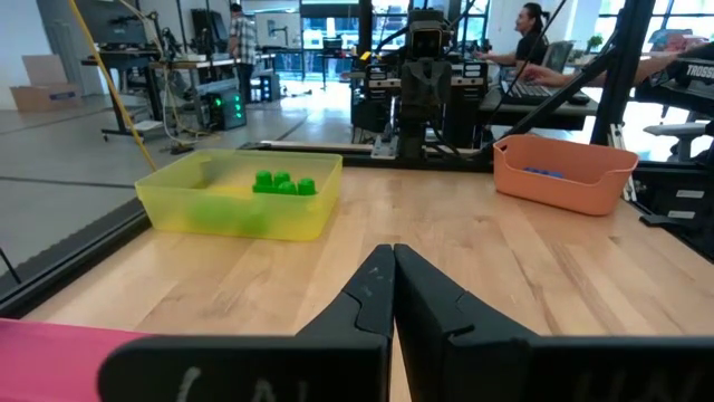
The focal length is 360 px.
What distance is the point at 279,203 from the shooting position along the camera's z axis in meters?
0.446

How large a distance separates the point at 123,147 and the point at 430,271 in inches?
191.24

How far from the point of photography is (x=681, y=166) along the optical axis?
69.2 cm

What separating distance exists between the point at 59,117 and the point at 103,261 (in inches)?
249.31

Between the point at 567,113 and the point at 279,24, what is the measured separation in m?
4.240

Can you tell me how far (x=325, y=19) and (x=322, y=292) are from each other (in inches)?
185.43

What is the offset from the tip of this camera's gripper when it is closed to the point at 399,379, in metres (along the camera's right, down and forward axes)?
(0.021, 0.115, 0.168)

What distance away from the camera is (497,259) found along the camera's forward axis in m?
0.434

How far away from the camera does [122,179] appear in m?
3.181

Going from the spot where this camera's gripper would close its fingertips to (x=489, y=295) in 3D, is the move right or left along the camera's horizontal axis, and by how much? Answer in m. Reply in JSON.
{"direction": "right", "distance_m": 0.123}

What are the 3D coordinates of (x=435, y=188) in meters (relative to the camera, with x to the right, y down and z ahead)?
(0.135, -0.030, 0.644)

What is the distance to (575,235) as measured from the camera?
486 millimetres

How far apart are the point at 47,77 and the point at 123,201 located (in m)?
3.628

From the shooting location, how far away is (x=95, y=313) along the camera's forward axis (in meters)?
0.341

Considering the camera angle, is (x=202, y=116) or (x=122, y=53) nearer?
(x=122, y=53)

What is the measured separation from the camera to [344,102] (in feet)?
16.838

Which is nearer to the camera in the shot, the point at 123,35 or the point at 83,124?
the point at 123,35

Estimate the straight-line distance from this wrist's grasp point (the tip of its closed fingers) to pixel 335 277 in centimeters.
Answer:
29.8

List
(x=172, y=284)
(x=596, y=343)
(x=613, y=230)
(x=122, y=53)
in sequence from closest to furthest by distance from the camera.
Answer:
1. (x=596, y=343)
2. (x=172, y=284)
3. (x=613, y=230)
4. (x=122, y=53)

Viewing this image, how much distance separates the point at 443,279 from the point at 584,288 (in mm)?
380

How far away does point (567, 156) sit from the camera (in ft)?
2.108

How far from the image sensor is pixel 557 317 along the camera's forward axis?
341mm

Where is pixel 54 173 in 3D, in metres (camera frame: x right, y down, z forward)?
(-2.809, -0.291, 3.284)

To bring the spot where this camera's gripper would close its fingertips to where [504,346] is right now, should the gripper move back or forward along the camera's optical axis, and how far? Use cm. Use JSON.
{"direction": "back", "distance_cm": 7.0}

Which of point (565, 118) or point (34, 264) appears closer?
point (34, 264)

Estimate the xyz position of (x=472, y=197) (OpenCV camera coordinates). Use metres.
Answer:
(0.189, -0.014, 0.607)

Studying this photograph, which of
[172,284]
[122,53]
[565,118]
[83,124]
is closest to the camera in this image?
[172,284]
